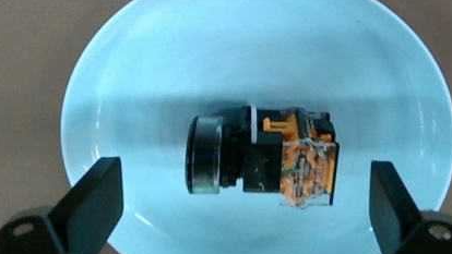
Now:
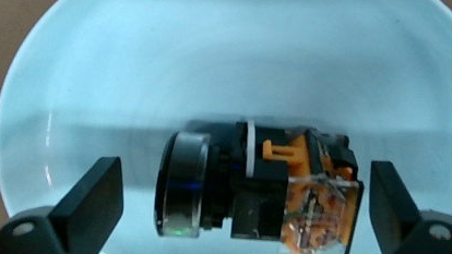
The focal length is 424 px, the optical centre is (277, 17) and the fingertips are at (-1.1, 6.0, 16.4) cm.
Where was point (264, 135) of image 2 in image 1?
[264, 114]
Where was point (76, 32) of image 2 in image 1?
[119, 43]
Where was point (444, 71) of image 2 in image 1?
[397, 57]
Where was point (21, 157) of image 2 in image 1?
[79, 137]
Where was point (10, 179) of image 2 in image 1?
[72, 153]
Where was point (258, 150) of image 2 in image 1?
[259, 125]
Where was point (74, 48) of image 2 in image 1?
[117, 55]
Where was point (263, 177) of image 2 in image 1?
[264, 143]
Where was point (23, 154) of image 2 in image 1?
[81, 135]
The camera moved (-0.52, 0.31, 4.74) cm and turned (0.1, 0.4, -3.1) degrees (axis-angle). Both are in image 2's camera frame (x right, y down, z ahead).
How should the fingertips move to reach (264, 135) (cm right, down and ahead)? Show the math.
Match in image 1: (264, 114)
Lens distortion: small
With the camera's turn undone = (264, 114) rotated by (-0.1, -0.4, 3.1) degrees = (256, 114)
Parallax in y = 114 - 135 = -21 px
Pixels from centre = 114 - 17 = 97 px
Depth = (focal length * move down - pixels from centre * move ahead) / parallax = (424 * 0.31 - 97 * 4.74) / (-21) = (131.44 - 459.78) / (-21) = -328.34 / (-21) = 15.6 cm
Right of the camera = (x - centre x) * depth / focal length = (264 - 277) * 15.6 / 424 = -0.5 cm
Down from the camera = (y - centre y) * depth / focal length = (135 - 17) * 15.6 / 424 = 4.3 cm
Offset = (right, down, depth) - fingertips = (-0.5, 4.3, 15.6) - (-1.1, 6.0, 16.4) = (0.6, -1.7, -0.8) cm
Between the fingers? maybe
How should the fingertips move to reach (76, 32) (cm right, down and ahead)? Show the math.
Match in image 1: (119, 43)
Lens distortion: small
With the camera's turn undone = (119, 43) rotated by (-0.1, -0.4, 3.1) degrees = (114, 35)
Parallax in x = 114 - 76 = 38 px
Pixels from centre = 114 - 277 = -163 px
Depth = (focal length * move right - pixels from centre * move ahead) / parallax = (424 * (-0.52) - (-163) * 4.74) / 38 = (-220.48 - (-772.62)) / 38 = 552.14 / 38 = 14.5 cm
Right of the camera = (x - centre x) * depth / focal length = (76 - 277) * 14.5 / 424 = -6.9 cm
Down from the camera = (y - centre y) * depth / focal length = (32 - 17) * 14.5 / 424 = 0.5 cm
Offset = (right, down, depth) - fingertips = (-6.9, 0.5, 14.5) - (-1.1, 6.0, 16.4) = (-5.8, -5.5, -1.9) cm
Between the fingers? no
